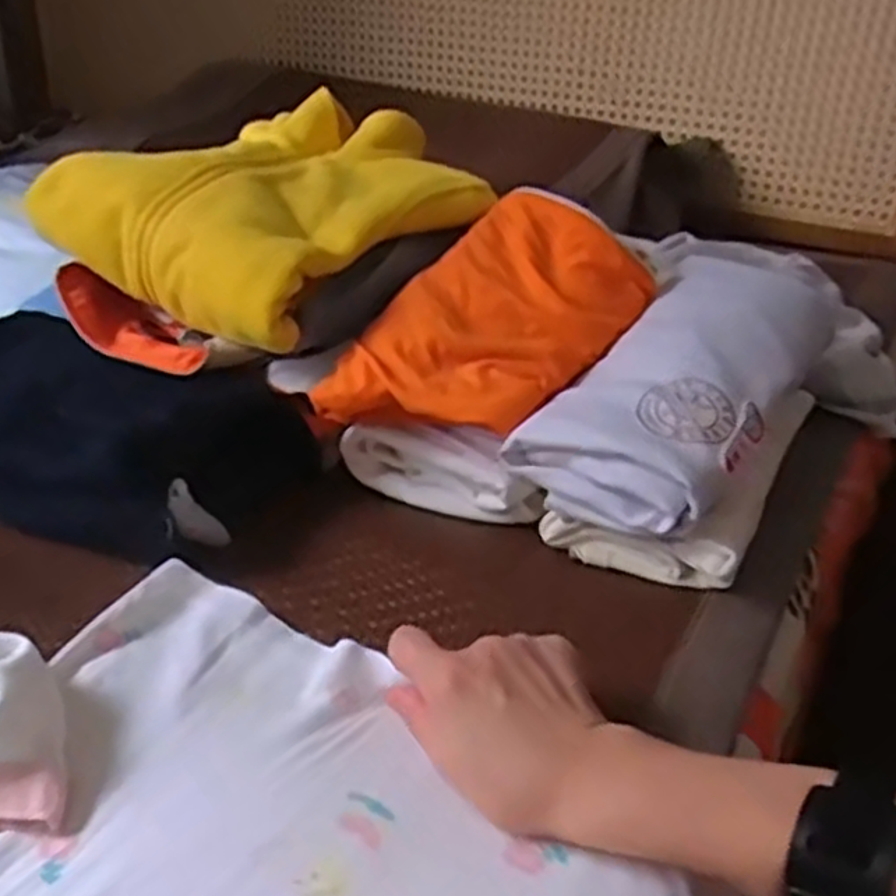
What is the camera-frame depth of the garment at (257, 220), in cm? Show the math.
Edge pixels: (92, 272), (474, 174)
Real size parallel to the image plane ≈ 28.8 cm
Apparent size = √((474 − 92)² + (272 − 174)²) = 394 px
Focal length ≈ 950 px
Distance from the camera = focal length × real size ÷ apparent size = 950 × 28.8 ÷ 394 = 69.4 cm
